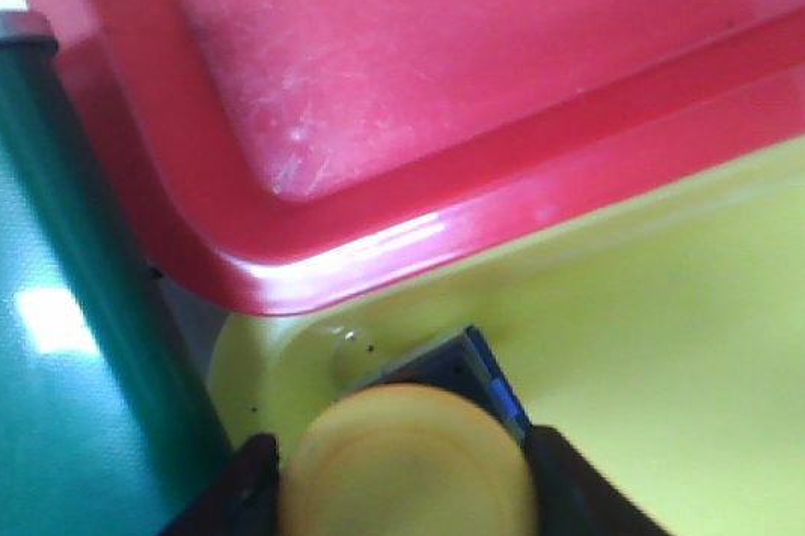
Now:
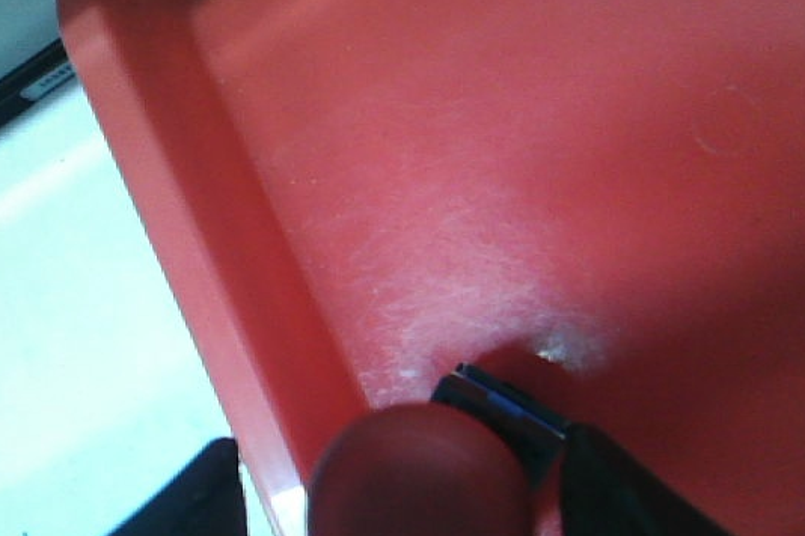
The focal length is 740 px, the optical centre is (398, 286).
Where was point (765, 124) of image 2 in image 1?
out of view
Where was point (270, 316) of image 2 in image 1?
out of view
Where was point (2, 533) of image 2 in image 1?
out of view
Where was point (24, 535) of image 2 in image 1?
out of view
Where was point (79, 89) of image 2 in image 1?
out of view
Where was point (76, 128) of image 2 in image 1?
out of view
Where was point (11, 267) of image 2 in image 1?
out of view
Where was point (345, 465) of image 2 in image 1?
moved
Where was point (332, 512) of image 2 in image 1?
moved
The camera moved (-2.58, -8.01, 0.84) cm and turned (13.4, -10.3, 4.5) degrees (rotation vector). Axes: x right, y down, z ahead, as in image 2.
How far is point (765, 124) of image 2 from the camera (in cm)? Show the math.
In image 1: out of view, so can't triangulate
Estimated depth ≈ 17.5 cm
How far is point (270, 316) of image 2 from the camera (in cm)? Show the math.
In image 1: out of view, so can't triangulate
Estimated depth ≈ 18.7 cm
